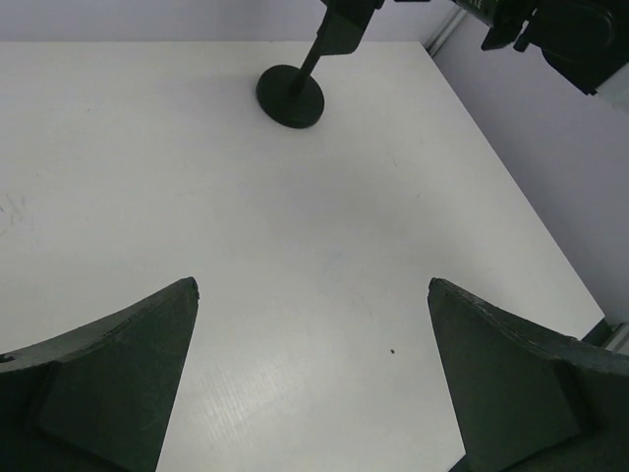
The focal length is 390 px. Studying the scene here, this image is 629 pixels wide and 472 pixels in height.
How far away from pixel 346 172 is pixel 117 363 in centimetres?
54.3

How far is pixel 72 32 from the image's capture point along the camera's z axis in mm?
497

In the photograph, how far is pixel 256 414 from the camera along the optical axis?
0.405 meters

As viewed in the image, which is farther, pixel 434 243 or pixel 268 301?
pixel 434 243

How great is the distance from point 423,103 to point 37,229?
2.253 ft

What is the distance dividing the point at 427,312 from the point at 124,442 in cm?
51.0

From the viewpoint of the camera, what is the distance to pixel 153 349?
10.9 cm

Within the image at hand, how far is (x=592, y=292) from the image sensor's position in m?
0.791

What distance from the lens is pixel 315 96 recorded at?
0.632m

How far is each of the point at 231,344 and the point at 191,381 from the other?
0.182ft

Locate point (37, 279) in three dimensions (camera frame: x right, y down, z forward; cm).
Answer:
(-27.4, 3.7, 37.4)

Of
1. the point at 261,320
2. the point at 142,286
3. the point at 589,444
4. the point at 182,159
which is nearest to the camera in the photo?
the point at 589,444

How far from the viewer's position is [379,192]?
0.620 meters

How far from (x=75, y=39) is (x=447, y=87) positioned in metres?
0.702

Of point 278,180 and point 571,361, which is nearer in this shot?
point 571,361

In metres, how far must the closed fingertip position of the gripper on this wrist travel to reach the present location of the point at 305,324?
0.332

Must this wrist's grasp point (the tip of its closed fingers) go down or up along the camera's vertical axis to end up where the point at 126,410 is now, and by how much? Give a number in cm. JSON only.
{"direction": "down", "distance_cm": 2.4}

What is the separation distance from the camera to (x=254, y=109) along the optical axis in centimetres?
58.4

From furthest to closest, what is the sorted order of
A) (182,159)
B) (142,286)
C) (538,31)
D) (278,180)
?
(278,180)
(182,159)
(142,286)
(538,31)

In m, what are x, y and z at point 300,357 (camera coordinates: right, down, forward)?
(-0.019, 0.135, 0.451)

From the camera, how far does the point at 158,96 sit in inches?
20.55

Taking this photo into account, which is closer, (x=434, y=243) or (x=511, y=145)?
(x=434, y=243)

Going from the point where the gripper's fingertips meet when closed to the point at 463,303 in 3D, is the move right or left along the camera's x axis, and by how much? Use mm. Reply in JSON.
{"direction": "right", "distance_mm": 45}

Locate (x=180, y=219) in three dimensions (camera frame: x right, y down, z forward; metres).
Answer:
(-0.163, -0.027, 0.461)

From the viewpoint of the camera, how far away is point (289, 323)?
1.522 ft

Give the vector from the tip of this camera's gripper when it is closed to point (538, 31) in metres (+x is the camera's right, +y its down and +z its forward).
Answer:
(0.163, -0.170, 0.128)

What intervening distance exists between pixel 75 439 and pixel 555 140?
904mm
